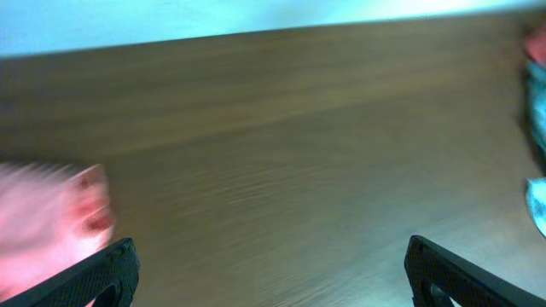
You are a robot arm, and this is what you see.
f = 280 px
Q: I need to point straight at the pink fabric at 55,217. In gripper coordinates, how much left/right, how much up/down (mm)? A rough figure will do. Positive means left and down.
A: [210, 99]
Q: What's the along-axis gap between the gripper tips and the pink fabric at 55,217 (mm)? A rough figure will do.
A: 139
